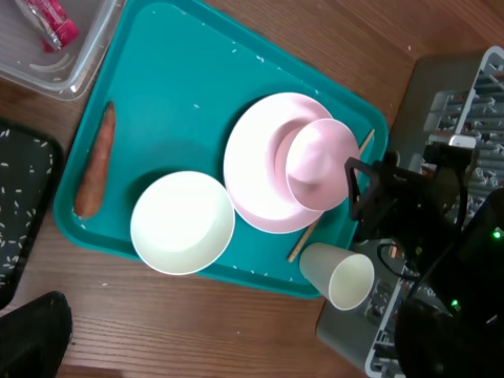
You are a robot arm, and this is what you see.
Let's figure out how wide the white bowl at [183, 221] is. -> roughly 0.119 meters
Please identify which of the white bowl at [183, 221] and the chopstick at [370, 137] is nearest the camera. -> the white bowl
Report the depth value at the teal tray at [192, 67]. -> roughly 0.400 meters
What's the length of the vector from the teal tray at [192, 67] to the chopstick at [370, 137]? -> roughly 0.294 meters
